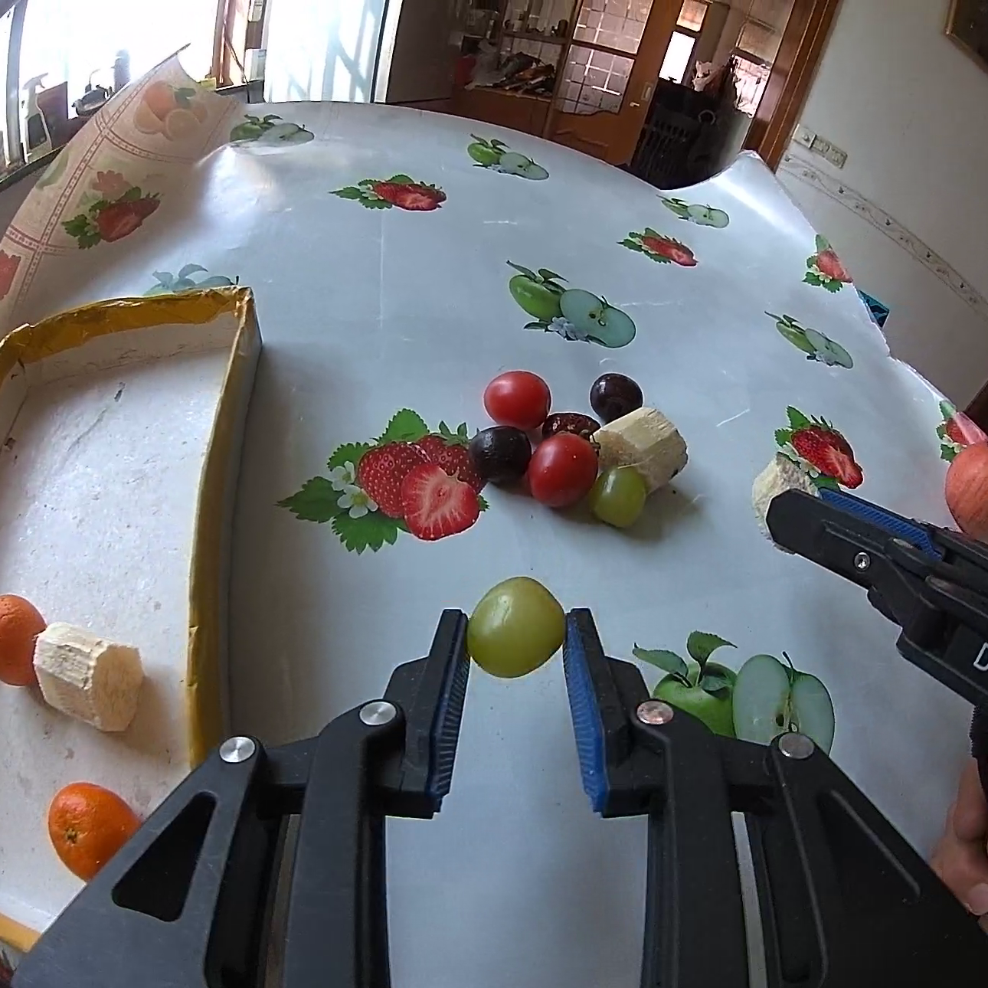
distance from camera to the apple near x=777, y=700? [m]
The apple near x=777, y=700 sits about 0.153m away.
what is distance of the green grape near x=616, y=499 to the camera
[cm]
18.4cm or so.
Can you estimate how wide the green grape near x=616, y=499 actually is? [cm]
Around 2.2cm across.
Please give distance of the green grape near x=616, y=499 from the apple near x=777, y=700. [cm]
approx 10.5cm
